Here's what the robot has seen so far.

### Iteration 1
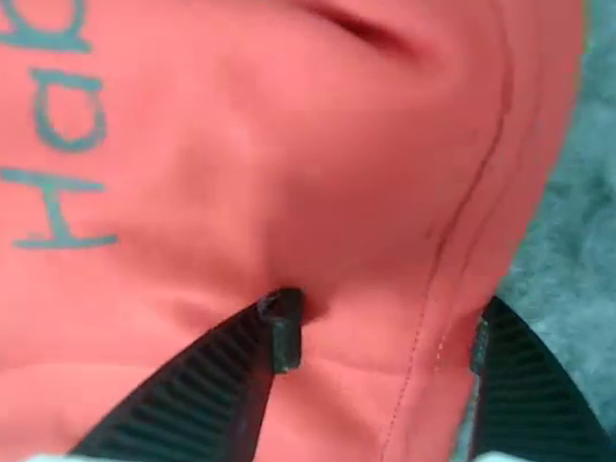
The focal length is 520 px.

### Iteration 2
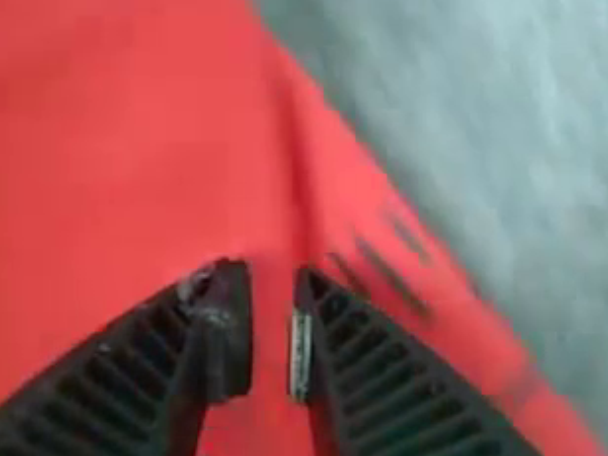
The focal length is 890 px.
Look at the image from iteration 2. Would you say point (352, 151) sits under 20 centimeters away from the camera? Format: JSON {"result": true}
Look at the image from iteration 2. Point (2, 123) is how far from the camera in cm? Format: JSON {"result_cm": 15}
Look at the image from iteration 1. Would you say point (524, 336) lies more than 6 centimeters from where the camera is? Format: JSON {"result": true}
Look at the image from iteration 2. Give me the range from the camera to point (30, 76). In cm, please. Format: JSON {"result_cm": 15}
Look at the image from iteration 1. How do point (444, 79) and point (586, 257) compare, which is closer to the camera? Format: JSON {"result": "point (444, 79)"}
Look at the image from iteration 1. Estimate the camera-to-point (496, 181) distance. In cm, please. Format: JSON {"result_cm": 9}
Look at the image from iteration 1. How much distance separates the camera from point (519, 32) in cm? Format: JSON {"result_cm": 8}
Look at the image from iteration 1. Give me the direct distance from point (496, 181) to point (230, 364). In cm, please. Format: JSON {"result_cm": 6}
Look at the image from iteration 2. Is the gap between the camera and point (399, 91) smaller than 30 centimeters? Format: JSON {"result": true}
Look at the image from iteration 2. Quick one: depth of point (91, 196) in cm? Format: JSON {"result_cm": 15}
